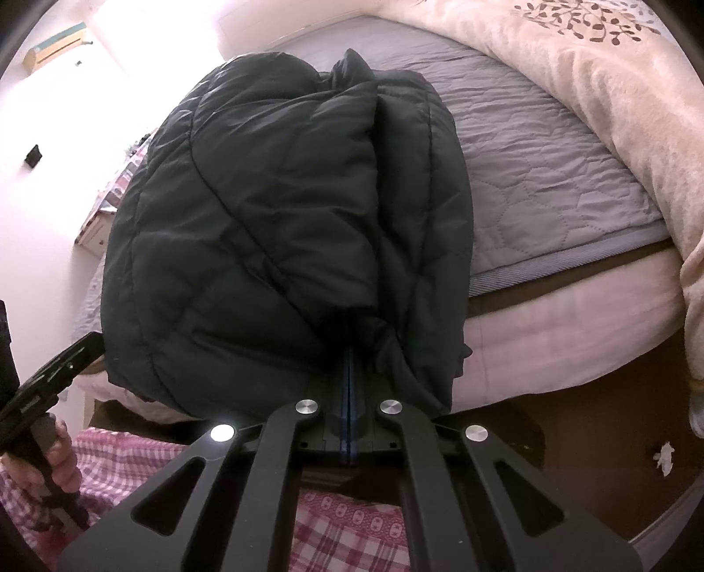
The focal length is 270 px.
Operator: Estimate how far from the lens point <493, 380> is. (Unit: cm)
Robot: 14.7
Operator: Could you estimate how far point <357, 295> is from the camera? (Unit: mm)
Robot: 103
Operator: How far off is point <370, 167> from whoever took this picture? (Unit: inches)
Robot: 4.7
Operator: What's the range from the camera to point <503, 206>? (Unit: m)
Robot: 0.171
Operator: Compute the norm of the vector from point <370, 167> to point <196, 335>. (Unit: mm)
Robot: 111
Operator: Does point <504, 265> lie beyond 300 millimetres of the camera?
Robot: No.
